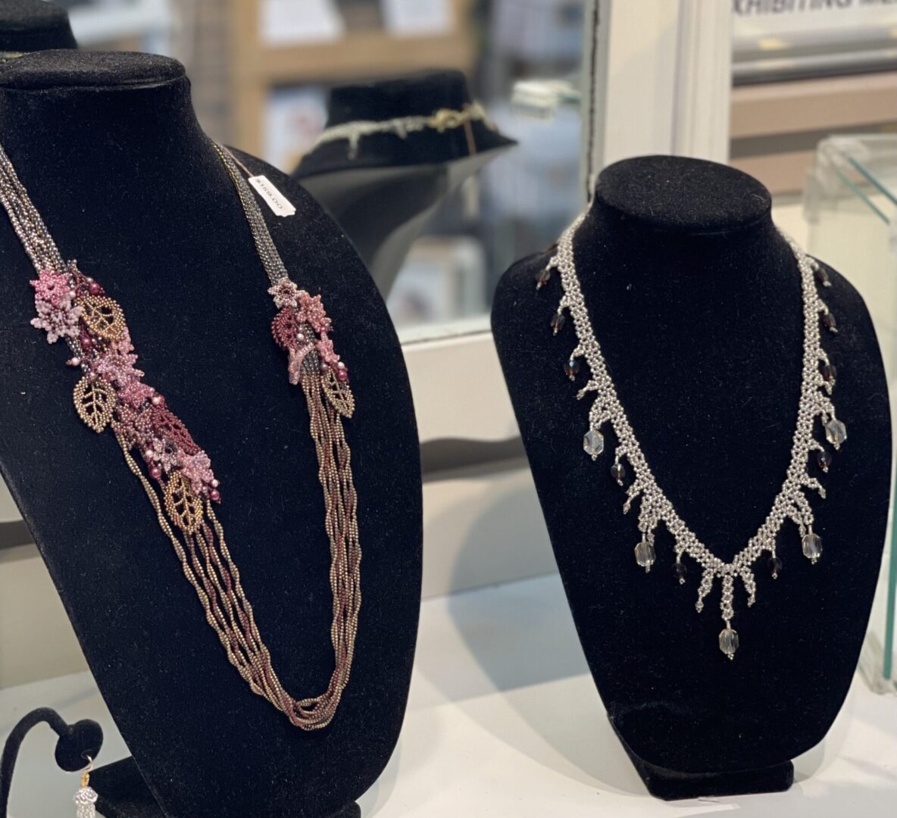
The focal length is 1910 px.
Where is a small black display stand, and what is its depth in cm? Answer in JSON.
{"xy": [712, 466], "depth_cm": 86.2}
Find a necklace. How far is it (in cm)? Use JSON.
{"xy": [644, 476], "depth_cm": 85.9}
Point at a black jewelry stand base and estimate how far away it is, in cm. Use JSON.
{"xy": [707, 779], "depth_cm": 86.9}
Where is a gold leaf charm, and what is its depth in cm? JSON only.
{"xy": [183, 503], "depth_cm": 81.5}
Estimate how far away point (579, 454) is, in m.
0.859
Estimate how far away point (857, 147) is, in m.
1.079
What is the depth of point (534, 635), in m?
1.030
